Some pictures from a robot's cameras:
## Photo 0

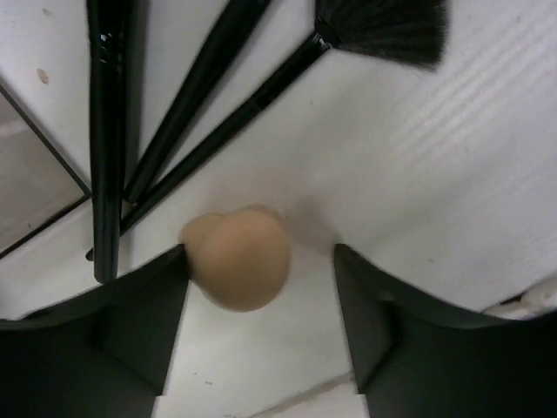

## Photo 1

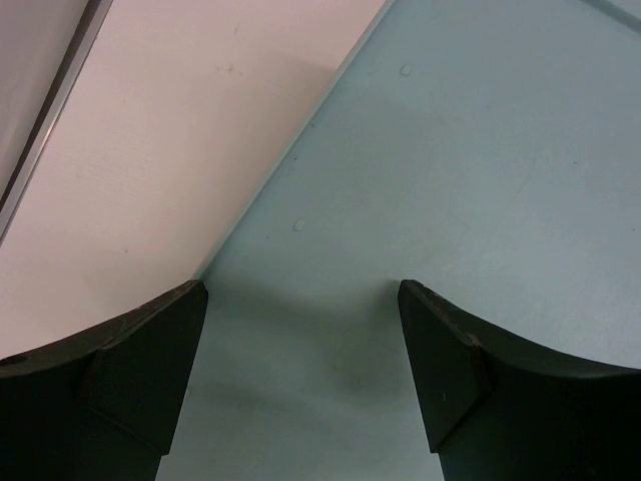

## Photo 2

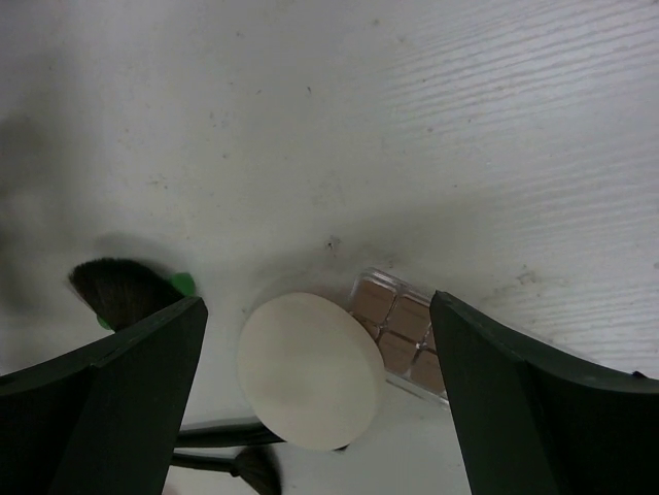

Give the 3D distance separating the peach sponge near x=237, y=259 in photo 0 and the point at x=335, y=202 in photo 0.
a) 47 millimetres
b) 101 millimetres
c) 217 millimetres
a
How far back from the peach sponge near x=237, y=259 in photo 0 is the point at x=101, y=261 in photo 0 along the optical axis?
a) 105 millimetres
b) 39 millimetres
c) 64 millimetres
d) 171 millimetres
b
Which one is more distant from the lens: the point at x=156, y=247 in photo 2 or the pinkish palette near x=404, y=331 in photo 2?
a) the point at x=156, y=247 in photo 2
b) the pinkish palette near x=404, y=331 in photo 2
a
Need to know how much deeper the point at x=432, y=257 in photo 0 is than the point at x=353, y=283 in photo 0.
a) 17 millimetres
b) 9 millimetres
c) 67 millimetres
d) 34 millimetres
d
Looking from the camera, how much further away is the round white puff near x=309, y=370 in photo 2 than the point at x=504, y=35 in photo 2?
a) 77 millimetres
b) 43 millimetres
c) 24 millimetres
b
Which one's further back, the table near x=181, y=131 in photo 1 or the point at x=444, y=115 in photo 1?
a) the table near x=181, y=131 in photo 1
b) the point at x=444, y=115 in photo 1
a
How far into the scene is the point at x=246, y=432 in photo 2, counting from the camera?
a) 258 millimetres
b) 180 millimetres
a
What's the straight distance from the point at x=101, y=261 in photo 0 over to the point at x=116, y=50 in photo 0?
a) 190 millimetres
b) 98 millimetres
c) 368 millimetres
b
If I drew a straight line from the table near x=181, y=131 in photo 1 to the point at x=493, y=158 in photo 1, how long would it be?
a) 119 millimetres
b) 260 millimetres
b
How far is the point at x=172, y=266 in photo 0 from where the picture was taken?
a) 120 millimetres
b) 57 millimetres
a
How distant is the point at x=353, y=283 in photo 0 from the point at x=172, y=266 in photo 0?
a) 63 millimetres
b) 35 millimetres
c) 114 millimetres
a
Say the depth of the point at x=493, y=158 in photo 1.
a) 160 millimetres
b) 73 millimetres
a
